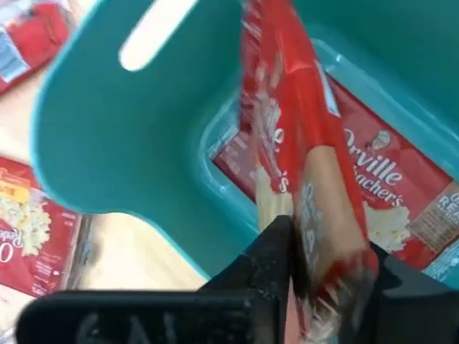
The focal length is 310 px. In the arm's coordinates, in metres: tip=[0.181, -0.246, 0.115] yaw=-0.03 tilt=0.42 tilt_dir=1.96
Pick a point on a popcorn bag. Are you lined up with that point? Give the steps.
Popcorn bag: pixel (25, 233)
Going straight down, the gripper lands at: (315, 203)
Gap right in the image ≈ -0.236 m
Gap up in the image ≈ -0.029 m
Image right, in the arm's axes = (cos(yaw), sin(yaw)) = (cos(-0.03), sin(-0.03)) = (1.000, -0.030)
Image up, in the arm's axes = (-sin(yaw), cos(yaw)) = (0.030, 1.000)
Move = gap right × image right + gap up × image up = -0.236 × (1.000, -0.030) + (-0.029) × (0.030, 1.000) = (-0.237, -0.022) m
Goal = tip + move = (0.181, -0.246) + (-0.237, -0.022) = (-0.056, -0.268) m
Length of the move = √((-0.237)² + (-0.022)²) = 0.238 m
Lined up (within 0.02 m)? 0.238 ≥ 0.02, so no
